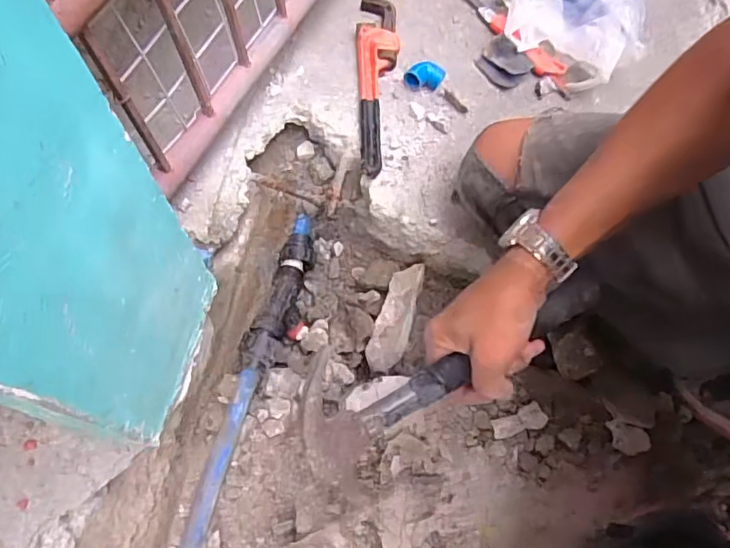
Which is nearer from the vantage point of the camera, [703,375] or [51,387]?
[51,387]

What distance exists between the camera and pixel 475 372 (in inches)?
16.75

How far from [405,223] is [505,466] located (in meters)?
0.29

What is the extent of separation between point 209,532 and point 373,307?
305 mm

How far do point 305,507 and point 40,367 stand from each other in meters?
0.32

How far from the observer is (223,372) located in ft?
2.10

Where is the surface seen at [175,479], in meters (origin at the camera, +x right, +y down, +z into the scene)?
(-0.190, 0.205, 0.552)

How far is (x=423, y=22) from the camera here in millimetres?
750

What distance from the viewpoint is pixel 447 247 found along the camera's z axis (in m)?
0.65

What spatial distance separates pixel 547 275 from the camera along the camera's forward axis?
16.65 inches

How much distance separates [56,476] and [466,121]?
588mm

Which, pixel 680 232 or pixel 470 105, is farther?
pixel 470 105

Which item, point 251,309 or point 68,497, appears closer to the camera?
point 68,497

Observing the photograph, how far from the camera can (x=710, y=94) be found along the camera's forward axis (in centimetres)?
37.9

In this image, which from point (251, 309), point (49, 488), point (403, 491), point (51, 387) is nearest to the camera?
point (51, 387)

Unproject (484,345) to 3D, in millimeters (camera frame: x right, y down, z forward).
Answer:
(89, 54, 415)

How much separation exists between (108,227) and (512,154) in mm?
385

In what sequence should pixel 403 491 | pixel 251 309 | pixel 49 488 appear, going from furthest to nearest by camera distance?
1. pixel 251 309
2. pixel 403 491
3. pixel 49 488

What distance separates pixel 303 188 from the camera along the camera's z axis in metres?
0.70

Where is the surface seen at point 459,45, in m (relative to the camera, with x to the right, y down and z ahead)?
(0.129, -0.314, 0.757)

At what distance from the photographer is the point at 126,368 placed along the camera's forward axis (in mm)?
422

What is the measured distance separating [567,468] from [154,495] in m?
0.41

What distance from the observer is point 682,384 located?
24.65 inches
